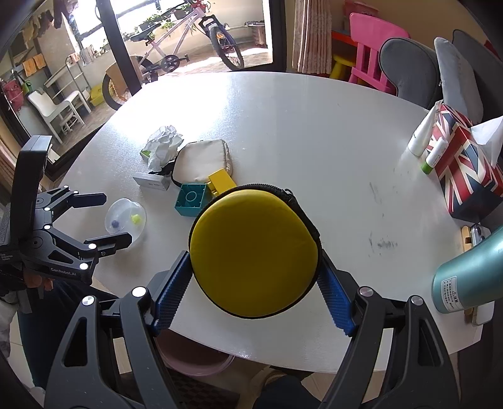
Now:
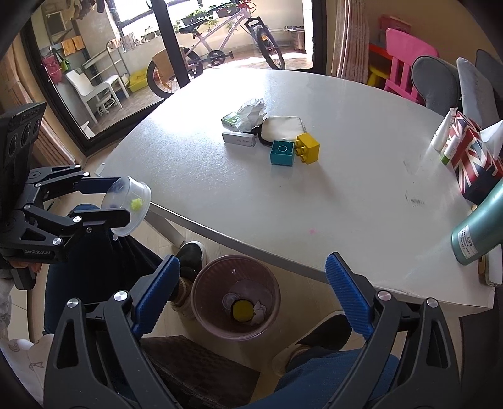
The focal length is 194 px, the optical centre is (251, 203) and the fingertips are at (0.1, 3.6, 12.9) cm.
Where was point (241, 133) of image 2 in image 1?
[151, 175]
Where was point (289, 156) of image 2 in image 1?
[196, 208]
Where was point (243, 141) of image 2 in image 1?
[154, 184]
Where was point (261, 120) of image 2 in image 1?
[174, 152]
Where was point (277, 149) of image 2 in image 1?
[184, 198]
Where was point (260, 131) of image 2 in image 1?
[173, 167]
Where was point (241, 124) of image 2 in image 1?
[151, 162]
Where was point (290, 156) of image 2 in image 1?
[198, 208]
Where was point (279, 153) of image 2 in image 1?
[185, 205]
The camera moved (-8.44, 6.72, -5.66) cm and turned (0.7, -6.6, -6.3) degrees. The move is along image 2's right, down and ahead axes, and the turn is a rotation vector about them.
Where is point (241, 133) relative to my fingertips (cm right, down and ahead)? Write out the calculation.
In image 1: (151, 175)
Lens distortion: too large to triangulate
Estimated depth ≈ 30.0 cm
Right of the camera ≈ -1.6 cm
Down from the camera ≈ -11.5 cm
From the fingertips = (right, down, depth) - fingertips = (-1.6, -11.5, 30.0) - (0.1, 3.6, 12.9) = (-1.7, -15.1, 17.1) cm
Is that point where the fingertips would close? no
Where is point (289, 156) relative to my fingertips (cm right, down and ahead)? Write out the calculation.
In image 1: (196, 208)
Lens distortion: small
With the camera's turn undone = (196, 208) rotated by (-0.7, 6.6, 6.3) degrees = (219, 206)
Parallax in x = 219 - 289 = -70 px
Pixels from centre = 219 - 251 = -32 px
Depth = (focal length · move right - pixels from centre · move ahead) / parallax = (194 · (-8.44) - (-32) · (-5.66)) / (-70) = (-1637.36 - 181.12) / (-70) = -1818.48 / (-70) = 26.0 cm
Right of the camera ≈ 5.2 cm
Down from the camera ≈ -6.6 cm
From the fingertips = (right, down, depth) - fingertips = (5.2, -6.6, 26.0) - (0.1, 3.6, 12.9) = (5.1, -10.2, 13.1) cm
Is that point where the fingertips would close? no
